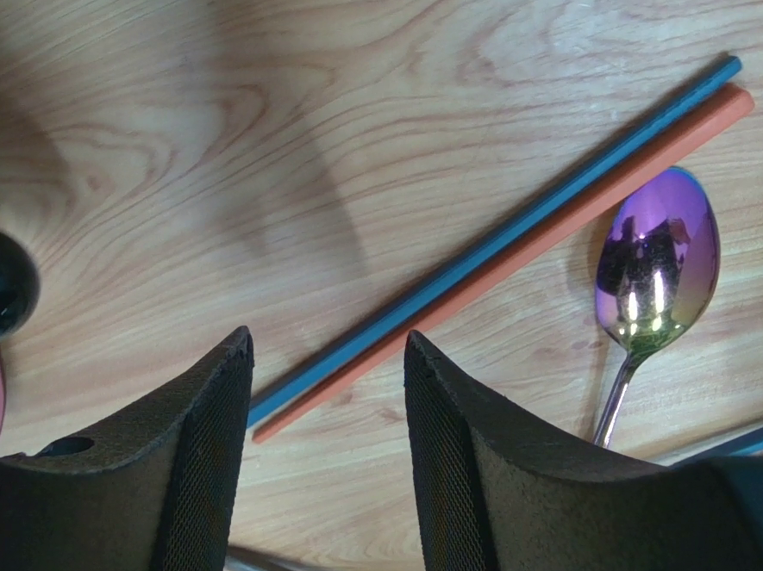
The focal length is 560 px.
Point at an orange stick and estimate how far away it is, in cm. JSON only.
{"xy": [730, 103], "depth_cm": 13.8}
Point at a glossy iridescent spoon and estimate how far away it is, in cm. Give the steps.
Pixel: (661, 250)
Edges: (596, 293), (691, 324)
Apparent size = √((691 − 596)² + (324 − 293)²) = 100 px
Actual size ≈ 2.9 cm
Distance from the camera = focal length × actual size / apparent size = 560 × 2.9 / 100 = 16.2 cm
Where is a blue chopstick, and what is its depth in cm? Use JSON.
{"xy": [401, 310], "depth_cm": 17.9}
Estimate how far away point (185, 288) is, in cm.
17.9
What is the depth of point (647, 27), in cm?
13.1
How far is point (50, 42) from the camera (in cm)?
13.7
